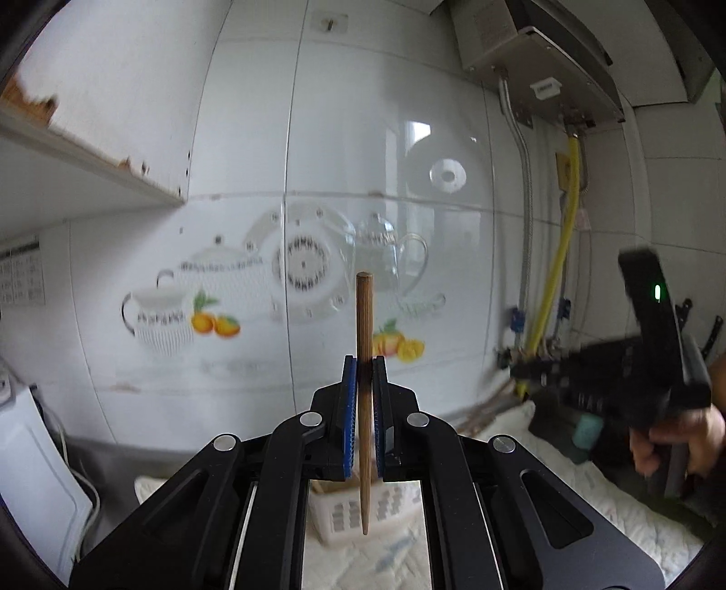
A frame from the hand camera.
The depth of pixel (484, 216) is 0.42 metres.
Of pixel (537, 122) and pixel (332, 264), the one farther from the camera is pixel (537, 122).
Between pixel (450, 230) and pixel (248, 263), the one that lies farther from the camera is pixel (450, 230).
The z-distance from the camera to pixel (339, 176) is 0.33 metres.
